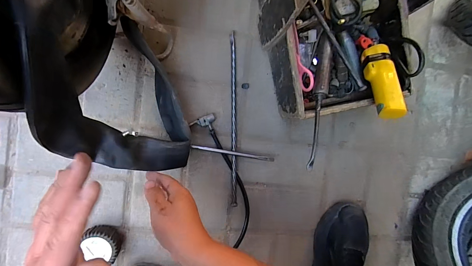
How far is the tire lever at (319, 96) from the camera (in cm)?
41.3
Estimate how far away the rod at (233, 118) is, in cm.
48.1
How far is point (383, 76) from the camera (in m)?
0.40
